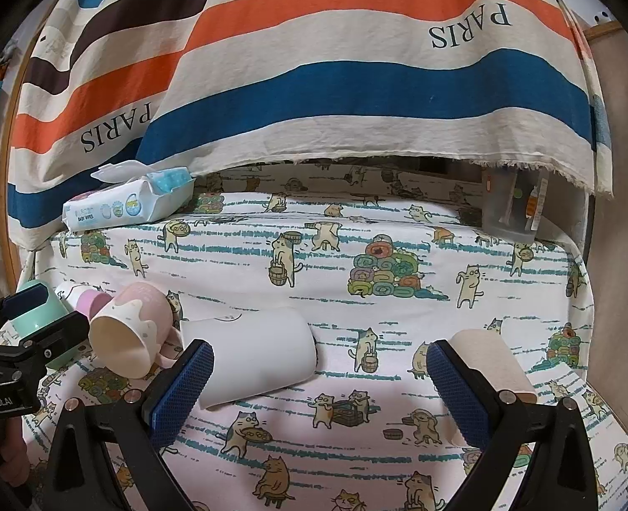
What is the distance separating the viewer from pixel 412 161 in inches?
14.85

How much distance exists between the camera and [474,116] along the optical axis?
20.3cm

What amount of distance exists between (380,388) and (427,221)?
200 millimetres

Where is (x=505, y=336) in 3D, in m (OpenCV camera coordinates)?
(0.237, 0.098, 0.242)

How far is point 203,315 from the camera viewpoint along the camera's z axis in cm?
28.2

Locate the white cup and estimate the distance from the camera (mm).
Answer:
[257, 356], 196 mm

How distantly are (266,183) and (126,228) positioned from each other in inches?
8.66

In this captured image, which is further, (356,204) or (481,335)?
(356,204)

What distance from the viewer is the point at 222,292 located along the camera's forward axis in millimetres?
267

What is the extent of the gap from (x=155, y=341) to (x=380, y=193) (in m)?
0.355

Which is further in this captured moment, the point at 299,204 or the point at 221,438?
the point at 299,204

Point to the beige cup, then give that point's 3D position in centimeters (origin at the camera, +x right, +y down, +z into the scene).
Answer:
[492,361], at (15.2, 8.9, 16.6)

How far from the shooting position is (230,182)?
0.387m

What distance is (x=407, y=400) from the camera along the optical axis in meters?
0.208

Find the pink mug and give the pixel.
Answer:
(130, 331)

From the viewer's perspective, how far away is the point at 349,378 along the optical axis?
0.244 m

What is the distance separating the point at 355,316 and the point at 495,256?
16.9cm

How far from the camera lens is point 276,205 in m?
0.327

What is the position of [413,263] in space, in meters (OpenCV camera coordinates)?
(0.097, 0.007, 0.239)

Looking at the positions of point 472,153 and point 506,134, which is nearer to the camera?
point 506,134

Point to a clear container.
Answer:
[512,206]
